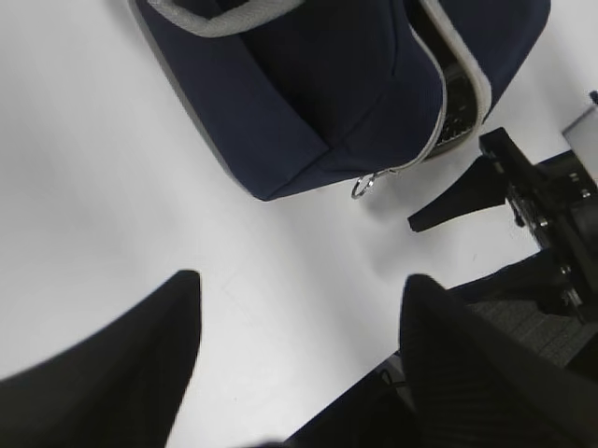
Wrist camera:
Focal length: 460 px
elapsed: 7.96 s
Need to know how much deeper the point at [50, 179] is than the point at [448, 315]. Roughly is fine.
About 213 millimetres
Between the point at [61, 45] and the lunch bag at [308, 94], which is nearer the lens?
The lunch bag at [308, 94]
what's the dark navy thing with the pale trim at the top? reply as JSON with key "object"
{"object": "fabric bag"}
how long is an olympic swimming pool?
An Olympic swimming pool is 50 metres long.
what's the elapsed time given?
7.96 s
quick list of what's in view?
A navy fabric bag with light trim, a white surface, dark gripper fingers and some black robot or mechanical parts on the right.
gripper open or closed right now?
The gripper looks open, with a gap between its two dark fingers.
Is the point at [35, 61] more than 600 millimetres from where the picture was taken?
No
